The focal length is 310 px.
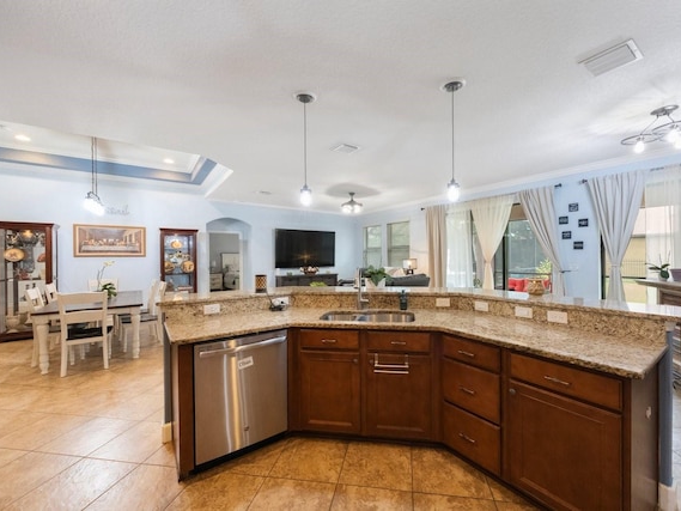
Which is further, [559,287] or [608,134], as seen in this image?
[559,287]

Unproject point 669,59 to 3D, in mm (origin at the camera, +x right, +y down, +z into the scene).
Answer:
(2134, -1271, 1873)

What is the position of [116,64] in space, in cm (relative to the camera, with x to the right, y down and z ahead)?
(-145, -125, 210)

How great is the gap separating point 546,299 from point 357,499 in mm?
1833

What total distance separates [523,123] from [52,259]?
712 cm

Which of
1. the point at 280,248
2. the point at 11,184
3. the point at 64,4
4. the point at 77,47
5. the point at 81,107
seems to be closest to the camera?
the point at 64,4

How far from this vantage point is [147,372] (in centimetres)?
379

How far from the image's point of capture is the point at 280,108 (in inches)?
105

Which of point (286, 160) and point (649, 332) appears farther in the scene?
point (286, 160)

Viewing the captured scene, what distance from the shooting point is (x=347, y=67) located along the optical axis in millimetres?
2065

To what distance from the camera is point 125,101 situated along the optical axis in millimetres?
2608

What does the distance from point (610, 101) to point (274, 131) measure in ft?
9.82

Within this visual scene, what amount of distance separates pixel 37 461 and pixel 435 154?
451cm

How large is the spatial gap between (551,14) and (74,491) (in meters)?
3.78

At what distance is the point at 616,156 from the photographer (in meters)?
3.83

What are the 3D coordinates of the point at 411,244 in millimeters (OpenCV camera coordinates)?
(1712, -259, 7290)

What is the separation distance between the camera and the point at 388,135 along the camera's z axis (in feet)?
10.6

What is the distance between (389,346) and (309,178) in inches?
138

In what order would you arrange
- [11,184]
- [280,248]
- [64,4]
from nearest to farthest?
[64,4] → [11,184] → [280,248]

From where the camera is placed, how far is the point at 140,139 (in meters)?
3.41

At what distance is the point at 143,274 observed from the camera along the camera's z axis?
6243 millimetres

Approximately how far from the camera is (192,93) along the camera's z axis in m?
2.48
